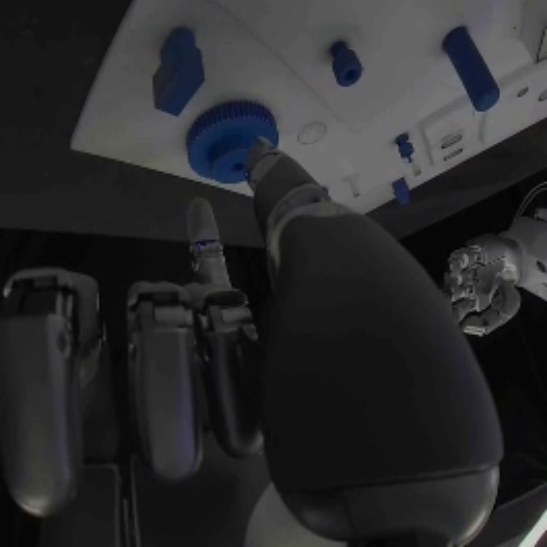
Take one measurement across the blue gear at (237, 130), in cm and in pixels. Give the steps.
True size ≈ 5.4 cm
Endpoints: (197, 172), (262, 106)
Apparent size = sqrt((262 - 197)^2 + (172 - 106)^2) = 93 px
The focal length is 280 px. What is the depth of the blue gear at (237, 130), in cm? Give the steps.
Distance = focal length * true size / apparent size = 280 * 5.4 / 93 = 16.3 cm
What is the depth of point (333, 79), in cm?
13.7
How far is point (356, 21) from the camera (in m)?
0.106
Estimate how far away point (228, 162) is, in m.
0.165
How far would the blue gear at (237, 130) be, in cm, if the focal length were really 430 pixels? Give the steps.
Distance = focal length * true size / apparent size = 430 * 5.4 / 93 = 25.0 cm
